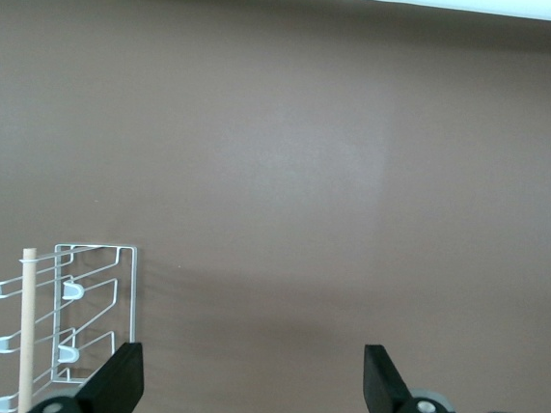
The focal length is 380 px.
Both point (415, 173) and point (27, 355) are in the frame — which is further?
point (415, 173)

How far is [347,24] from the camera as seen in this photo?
2.001ft

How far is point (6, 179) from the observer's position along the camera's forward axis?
62.6 centimetres

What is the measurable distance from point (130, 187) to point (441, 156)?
20.22 inches

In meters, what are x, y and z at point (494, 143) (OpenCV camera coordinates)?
(0.358, -0.103, 0.605)

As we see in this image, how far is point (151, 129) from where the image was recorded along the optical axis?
2.032 feet

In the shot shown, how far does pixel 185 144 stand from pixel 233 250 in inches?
7.53

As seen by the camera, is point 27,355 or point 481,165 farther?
point 481,165

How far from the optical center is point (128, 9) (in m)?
0.619

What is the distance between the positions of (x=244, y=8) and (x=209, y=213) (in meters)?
0.342

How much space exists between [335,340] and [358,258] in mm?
141

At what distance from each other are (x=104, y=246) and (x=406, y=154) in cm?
52.0

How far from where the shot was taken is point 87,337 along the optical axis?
619mm

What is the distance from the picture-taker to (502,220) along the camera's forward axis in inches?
23.83

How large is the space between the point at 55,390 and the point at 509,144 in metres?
0.850

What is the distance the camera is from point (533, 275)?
60.4 centimetres

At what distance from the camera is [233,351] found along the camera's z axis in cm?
61.7

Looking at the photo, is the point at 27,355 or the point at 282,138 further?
the point at 282,138

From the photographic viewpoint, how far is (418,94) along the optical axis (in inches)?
23.94

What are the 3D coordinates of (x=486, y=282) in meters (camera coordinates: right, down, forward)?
(0.348, 0.125, 0.606)

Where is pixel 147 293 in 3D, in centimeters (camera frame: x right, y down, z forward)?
(-21.3, 14.5, 62.0)
